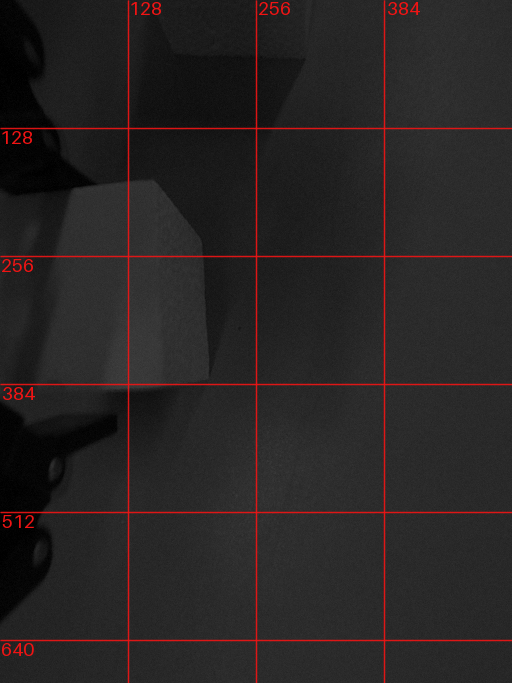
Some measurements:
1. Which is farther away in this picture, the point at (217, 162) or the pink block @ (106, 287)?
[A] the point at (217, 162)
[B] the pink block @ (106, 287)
A
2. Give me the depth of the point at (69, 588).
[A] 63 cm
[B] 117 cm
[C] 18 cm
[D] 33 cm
C
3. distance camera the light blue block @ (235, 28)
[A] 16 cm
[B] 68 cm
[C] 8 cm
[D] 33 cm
A
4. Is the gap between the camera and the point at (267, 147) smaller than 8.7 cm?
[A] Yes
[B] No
B
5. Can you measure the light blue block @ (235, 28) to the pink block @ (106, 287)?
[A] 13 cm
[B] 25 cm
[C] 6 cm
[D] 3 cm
A
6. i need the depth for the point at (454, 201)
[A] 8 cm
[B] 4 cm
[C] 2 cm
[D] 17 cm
D
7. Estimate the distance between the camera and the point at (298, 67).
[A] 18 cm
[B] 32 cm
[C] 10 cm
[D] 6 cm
A
